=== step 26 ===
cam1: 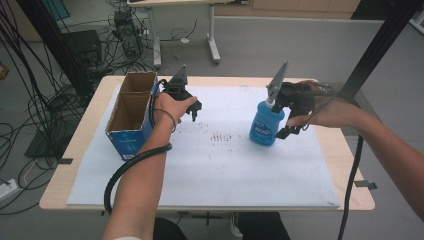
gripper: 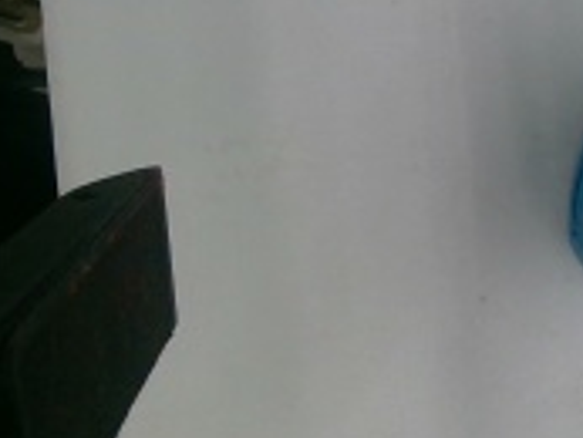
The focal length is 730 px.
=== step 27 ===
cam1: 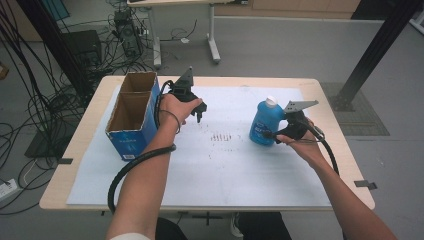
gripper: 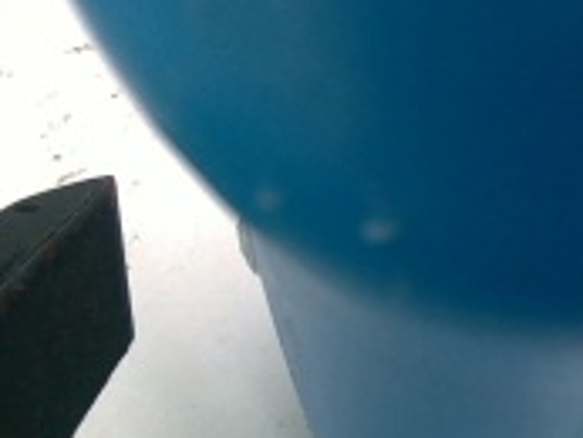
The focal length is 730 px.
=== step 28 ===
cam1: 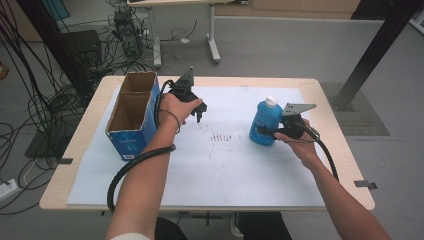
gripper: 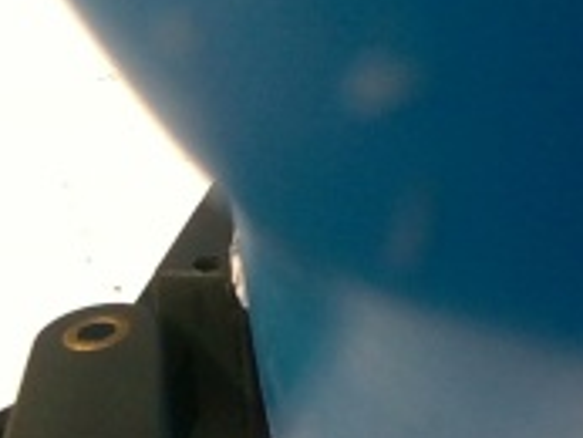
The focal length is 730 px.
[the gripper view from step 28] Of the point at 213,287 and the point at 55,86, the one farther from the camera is the point at 55,86.
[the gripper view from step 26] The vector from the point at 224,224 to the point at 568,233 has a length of fourteen centimetres.
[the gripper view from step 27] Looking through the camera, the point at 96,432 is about eighteen centimetres away.
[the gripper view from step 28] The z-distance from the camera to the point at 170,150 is twenty-two centimetres.
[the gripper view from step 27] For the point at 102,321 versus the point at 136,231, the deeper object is the point at 136,231.
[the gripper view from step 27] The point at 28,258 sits eight centimetres from the camera.
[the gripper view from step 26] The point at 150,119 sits thirty centimetres from the camera.
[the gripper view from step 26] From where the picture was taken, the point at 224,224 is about thirty centimetres away.
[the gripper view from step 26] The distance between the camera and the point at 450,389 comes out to thirty centimetres.
